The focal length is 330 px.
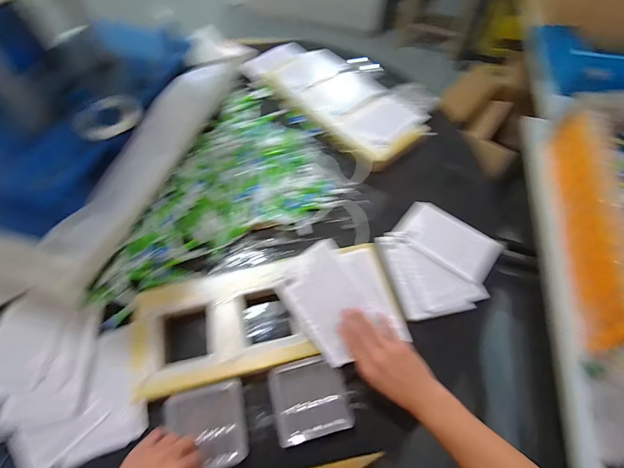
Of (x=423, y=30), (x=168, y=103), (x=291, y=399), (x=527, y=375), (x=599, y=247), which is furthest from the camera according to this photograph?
(x=423, y=30)

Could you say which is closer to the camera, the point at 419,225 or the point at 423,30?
the point at 419,225

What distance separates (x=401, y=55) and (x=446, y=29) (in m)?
0.356

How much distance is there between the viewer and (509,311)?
1322mm

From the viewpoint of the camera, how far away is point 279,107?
2.761ft

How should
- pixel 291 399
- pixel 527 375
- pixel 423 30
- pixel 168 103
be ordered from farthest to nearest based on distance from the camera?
pixel 423 30
pixel 527 375
pixel 168 103
pixel 291 399

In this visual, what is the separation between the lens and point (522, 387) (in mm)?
1209

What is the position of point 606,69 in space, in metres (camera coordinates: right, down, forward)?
(0.764, -0.430, 0.817)

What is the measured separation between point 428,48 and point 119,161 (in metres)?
2.312

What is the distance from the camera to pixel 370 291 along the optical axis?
1.795 ft

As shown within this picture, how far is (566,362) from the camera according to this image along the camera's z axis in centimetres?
56.7

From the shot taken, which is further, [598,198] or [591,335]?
[598,198]

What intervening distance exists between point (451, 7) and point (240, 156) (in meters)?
2.147

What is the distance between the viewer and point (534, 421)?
3.760ft

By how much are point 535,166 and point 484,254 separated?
343 mm

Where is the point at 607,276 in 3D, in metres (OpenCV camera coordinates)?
(0.491, 0.068, 0.544)

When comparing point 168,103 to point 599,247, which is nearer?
point 599,247

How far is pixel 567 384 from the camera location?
556 mm

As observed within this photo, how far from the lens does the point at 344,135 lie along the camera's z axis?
763 millimetres

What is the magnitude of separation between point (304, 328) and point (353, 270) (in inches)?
4.92

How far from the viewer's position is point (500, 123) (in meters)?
1.405

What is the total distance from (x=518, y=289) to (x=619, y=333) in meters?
0.873

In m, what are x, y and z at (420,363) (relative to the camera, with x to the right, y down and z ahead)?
(0.148, 0.176, 0.459)
